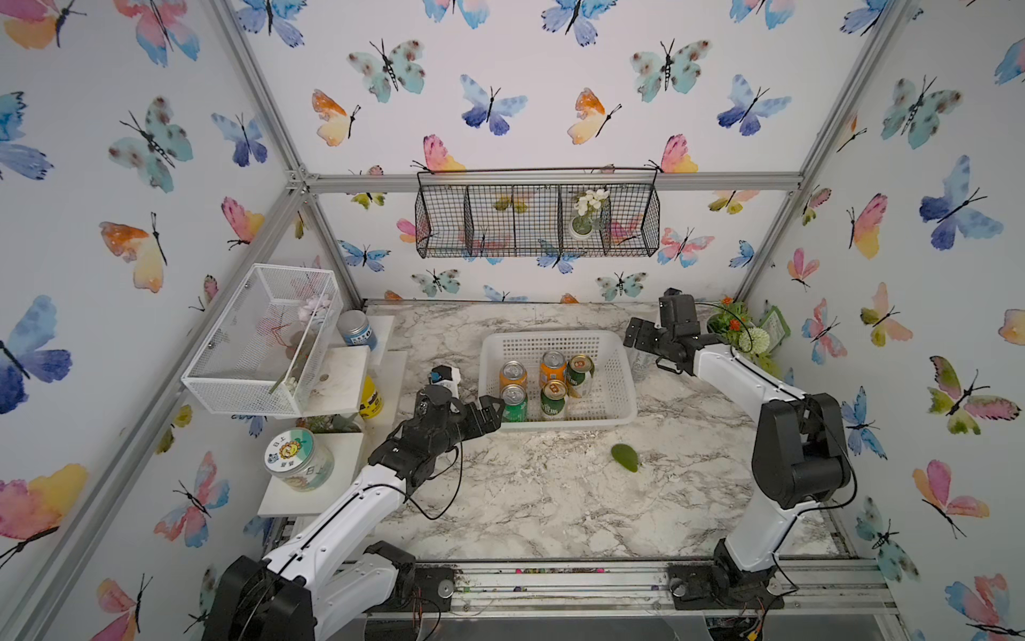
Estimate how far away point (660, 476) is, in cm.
89.4
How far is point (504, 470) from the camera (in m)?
0.904
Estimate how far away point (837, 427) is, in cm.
50.0
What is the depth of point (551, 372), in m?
0.950
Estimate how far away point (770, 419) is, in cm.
49.5
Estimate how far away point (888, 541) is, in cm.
75.6
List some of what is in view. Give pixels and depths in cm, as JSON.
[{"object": "green gold beer can", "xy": [553, 392], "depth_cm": 89.3}, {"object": "green soda can", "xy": [514, 405], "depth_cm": 88.0}, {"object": "green leaf", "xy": [624, 454], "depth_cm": 91.9}, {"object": "green picture frame", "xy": [778, 329], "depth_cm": 109.1}]
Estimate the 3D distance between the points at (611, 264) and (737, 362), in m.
0.605
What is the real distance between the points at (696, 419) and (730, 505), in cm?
20.4
